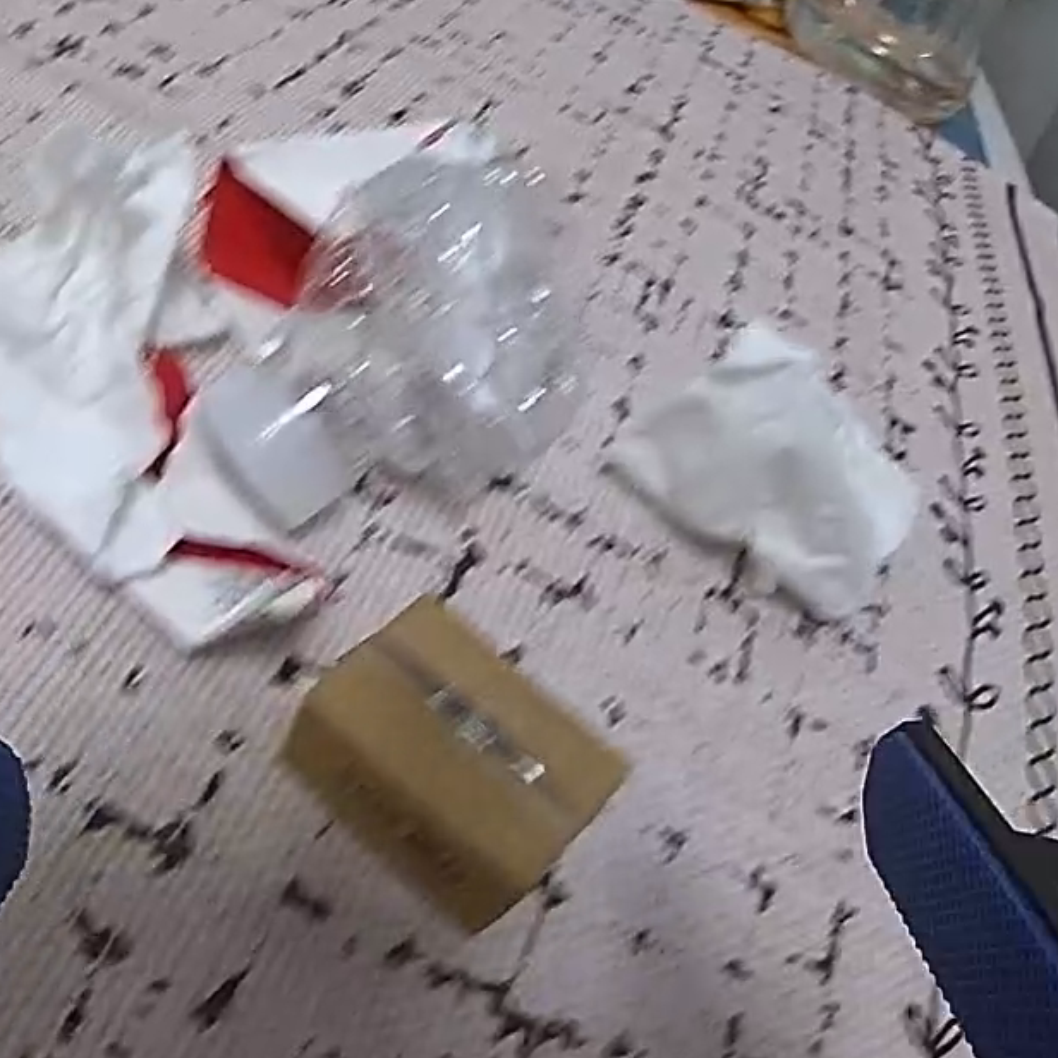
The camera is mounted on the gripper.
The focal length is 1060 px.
<question>If the goal is to get the white tissue wad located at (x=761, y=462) farther from the photo's vertical midline, should I tap its left or right side?</question>
<answer>left</answer>
<question>If I flick the white tissue wad sideways toward whichever left-or-right border of the image is closest, does it go right or left?</question>
<answer>right</answer>
